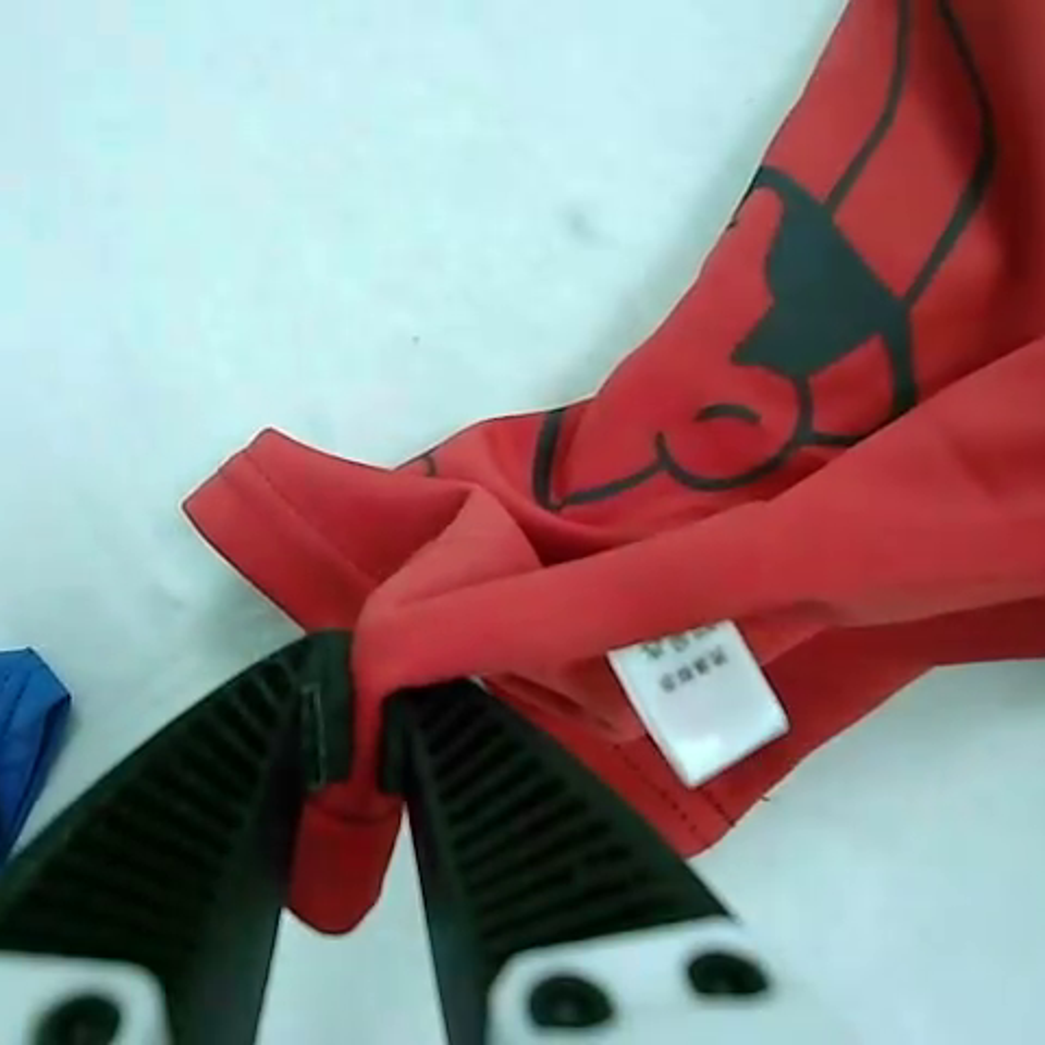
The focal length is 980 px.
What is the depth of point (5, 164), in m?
0.271
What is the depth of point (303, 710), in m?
0.123
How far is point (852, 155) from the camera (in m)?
0.180
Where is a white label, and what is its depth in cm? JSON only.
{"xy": [704, 702], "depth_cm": 14.4}
